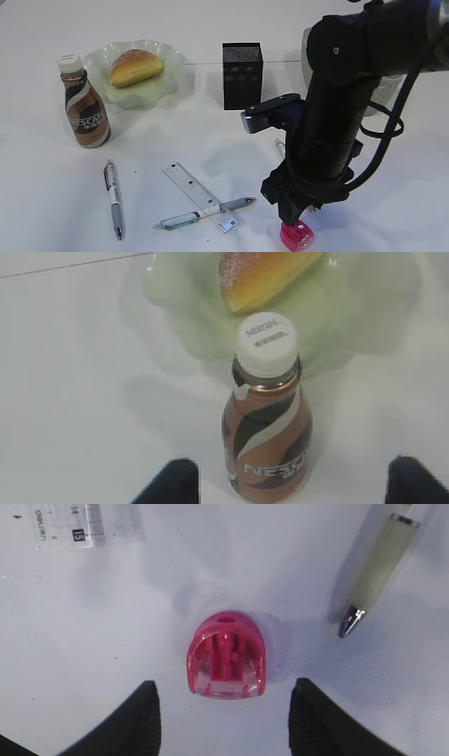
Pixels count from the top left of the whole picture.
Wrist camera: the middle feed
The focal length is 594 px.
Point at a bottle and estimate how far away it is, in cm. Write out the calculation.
Location: (266, 424)
Edge pixels: (225, 408), (310, 408)
Size in pixels = 310 - 225 = 85 px
Actual size ≈ 5.0 cm
Distance = focal length × actual size / size in pixels = 594 × 5.0 / 85 = 34.9 cm
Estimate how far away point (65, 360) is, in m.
0.48
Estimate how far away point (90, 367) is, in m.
0.48
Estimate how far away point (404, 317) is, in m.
0.52
